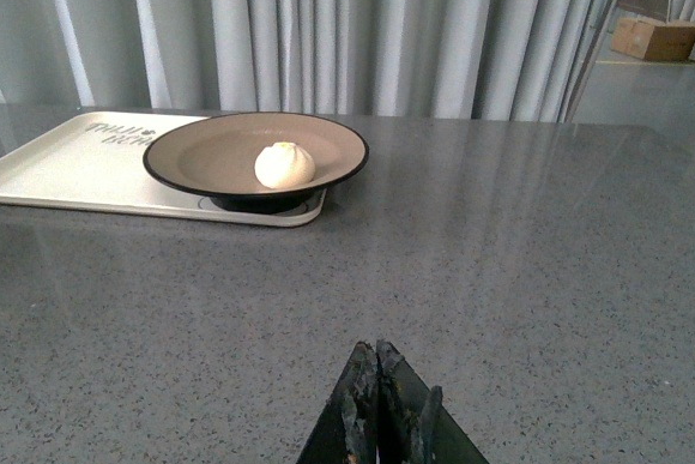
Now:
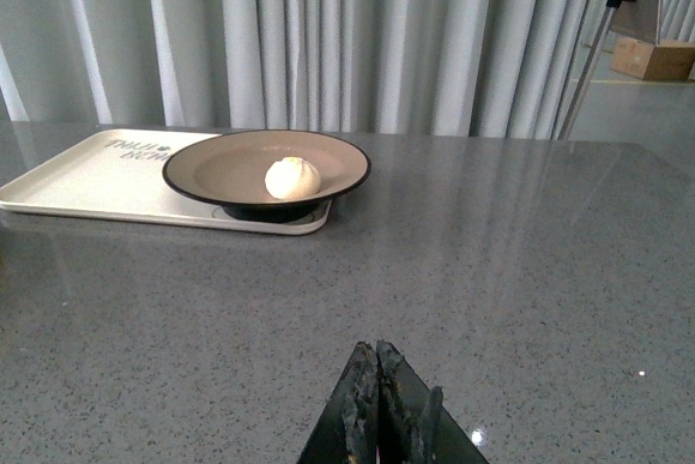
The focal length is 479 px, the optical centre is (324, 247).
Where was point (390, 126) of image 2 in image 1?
[388, 108]
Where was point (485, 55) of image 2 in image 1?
[489, 33]
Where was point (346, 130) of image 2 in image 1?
[342, 112]
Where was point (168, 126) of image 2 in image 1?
[154, 108]
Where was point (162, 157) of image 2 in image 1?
[146, 142]
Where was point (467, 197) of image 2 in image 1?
[471, 184]
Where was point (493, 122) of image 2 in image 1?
[497, 105]
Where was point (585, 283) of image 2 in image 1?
[600, 279]
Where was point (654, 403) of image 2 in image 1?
[683, 417]
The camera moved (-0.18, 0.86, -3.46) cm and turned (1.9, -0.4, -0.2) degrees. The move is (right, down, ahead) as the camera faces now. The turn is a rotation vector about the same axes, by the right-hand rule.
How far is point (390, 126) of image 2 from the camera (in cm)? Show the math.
In image 1: (388, 108)
Lens distortion: small
With the camera's turn undone = (388, 108) rotated by (-1.9, 0.4, 0.2) degrees = (391, 125)
Shift in x = 391 - 390 = 1 px, too small to triangulate
Depth ≈ 80.1 cm
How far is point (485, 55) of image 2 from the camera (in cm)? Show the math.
In image 1: (489, 33)
Lens distortion: small
With the camera's turn undone = (489, 33) rotated by (-1.9, 0.4, 0.2) degrees = (491, 52)
Shift in x = 491 - 485 = 6 px, too small to triangulate
Depth ≈ 74.6 cm
